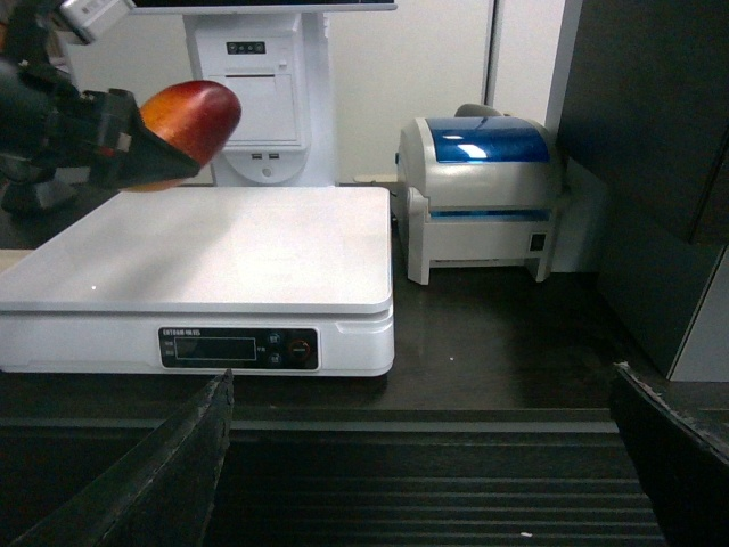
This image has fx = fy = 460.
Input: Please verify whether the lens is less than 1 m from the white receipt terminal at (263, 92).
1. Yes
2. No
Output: 1.
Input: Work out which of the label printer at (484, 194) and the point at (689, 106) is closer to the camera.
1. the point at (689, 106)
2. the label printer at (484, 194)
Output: 1.
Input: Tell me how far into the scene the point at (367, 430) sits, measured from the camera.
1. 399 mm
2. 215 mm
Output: 1.
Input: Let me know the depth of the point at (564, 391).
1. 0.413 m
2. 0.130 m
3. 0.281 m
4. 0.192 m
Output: 1.
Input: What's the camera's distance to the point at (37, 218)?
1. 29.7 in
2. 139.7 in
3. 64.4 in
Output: 1.
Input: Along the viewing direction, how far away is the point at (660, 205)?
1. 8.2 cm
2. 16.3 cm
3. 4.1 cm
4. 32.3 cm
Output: 4.
